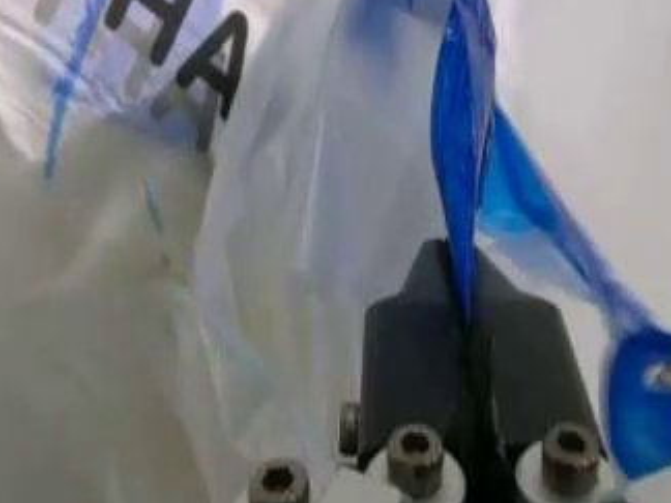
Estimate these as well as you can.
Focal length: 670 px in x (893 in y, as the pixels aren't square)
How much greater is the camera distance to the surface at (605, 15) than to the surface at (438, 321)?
about 287 millimeters
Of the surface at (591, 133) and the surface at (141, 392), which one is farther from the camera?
the surface at (591, 133)
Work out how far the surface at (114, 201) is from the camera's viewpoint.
about 248 millimeters
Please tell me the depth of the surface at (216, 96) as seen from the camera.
about 253 millimeters
